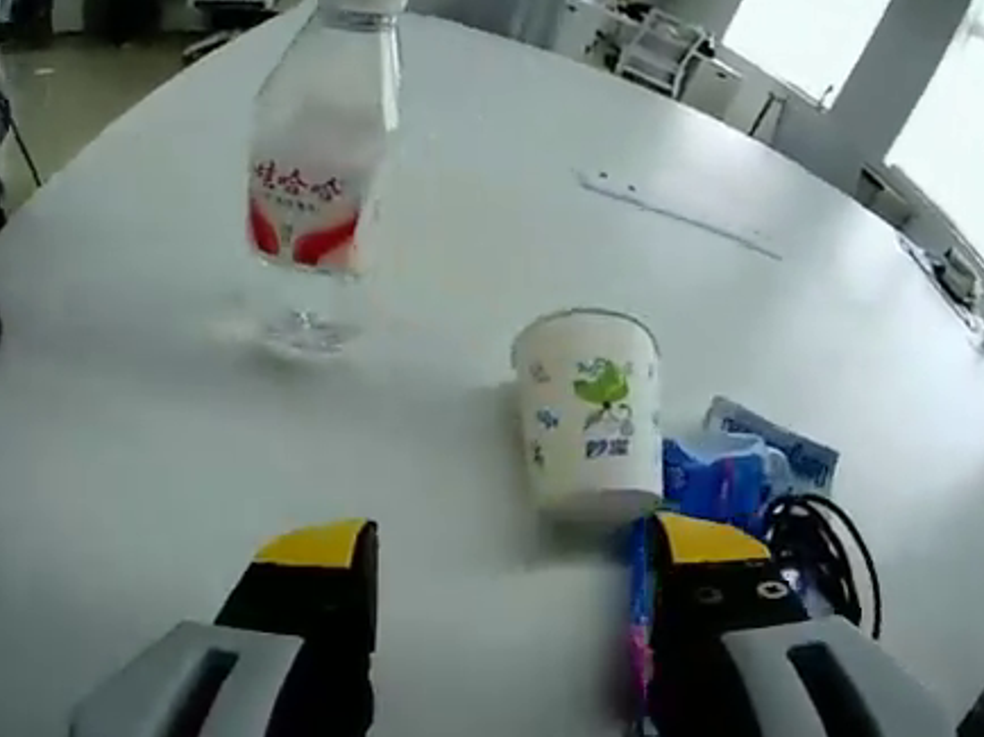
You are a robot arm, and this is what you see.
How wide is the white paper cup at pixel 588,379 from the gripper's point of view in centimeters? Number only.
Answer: 6
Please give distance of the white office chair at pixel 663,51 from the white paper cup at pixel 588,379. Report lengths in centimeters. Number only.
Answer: 336
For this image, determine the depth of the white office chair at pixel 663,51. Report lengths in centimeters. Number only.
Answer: 282
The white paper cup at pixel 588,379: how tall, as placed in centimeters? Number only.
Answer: 6
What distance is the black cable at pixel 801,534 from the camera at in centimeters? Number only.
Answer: 21
